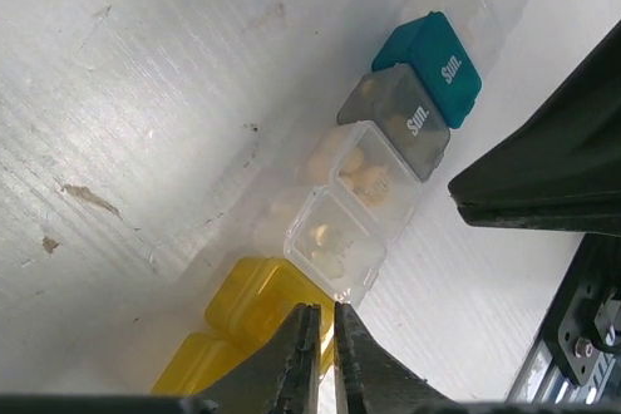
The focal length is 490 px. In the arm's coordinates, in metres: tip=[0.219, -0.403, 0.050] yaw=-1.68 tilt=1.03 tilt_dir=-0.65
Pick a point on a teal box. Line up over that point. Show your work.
Teal box: pixel (434, 63)
Where the gripper would land: (267, 301)
Error right in the picture ~ 0.056 m
Error up in the picture ~ 0.088 m
Picture right, in the arm's axes = (cos(yaw), sin(yaw)) = (cos(-1.68), sin(-1.68)) = (-0.109, -0.994)
Picture up, in the arm's axes = (-sin(yaw), cos(yaw)) = (0.994, -0.109)
Move = error right * picture right + error up * picture up = 0.056 * (-0.109, -0.994) + 0.088 * (0.994, -0.109) = (0.081, -0.065) m
Goal = tip + move = (0.219, -0.403) + (0.081, -0.065) = (0.300, -0.468) m
Length of the move = sqrt(0.081**2 + (-0.065)**2) = 0.104 m
Lined up already (within 0.02 m)? 0.104 >= 0.02, so no
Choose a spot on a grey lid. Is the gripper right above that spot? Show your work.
Grey lid: pixel (397, 117)
Where the gripper would land: (267, 301)
Error right in the picture ~ 0.038 m
Error up in the picture ~ 0.066 m
Picture right, in the arm's axes = (cos(yaw), sin(yaw)) = (cos(-1.68), sin(-1.68)) = (-0.109, -0.994)
Picture up, in the arm's axes = (-sin(yaw), cos(yaw)) = (0.994, -0.109)
Move = error right * picture right + error up * picture up = 0.038 * (-0.109, -0.994) + 0.066 * (0.994, -0.109) = (0.061, -0.045) m
Goal = tip + move = (0.219, -0.403) + (0.061, -0.045) = (0.280, -0.448) m
Length of the move = sqrt(0.061**2 + (-0.045)**2) = 0.076 m
Lined up (within 0.02 m)? 0.076 >= 0.02, so no
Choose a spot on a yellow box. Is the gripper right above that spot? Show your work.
Yellow box: pixel (251, 305)
Where the gripper would land: (267, 301)
Error right in the picture ~ -0.021 m
Error up in the picture ~ 0.004 m
Picture right, in the arm's axes = (cos(yaw), sin(yaw)) = (cos(-1.68), sin(-1.68)) = (-0.109, -0.994)
Picture up, in the arm's axes = (-sin(yaw), cos(yaw)) = (0.994, -0.109)
Move = error right * picture right + error up * picture up = -0.021 * (-0.109, -0.994) + 0.004 * (0.994, -0.109) = (0.006, 0.020) m
Goal = tip + move = (0.219, -0.403) + (0.006, 0.020) = (0.225, -0.383) m
Length of the move = sqrt(0.006**2 + 0.020**2) = 0.021 m
Lined up (within 0.02 m)? 0.021 >= 0.02, so no
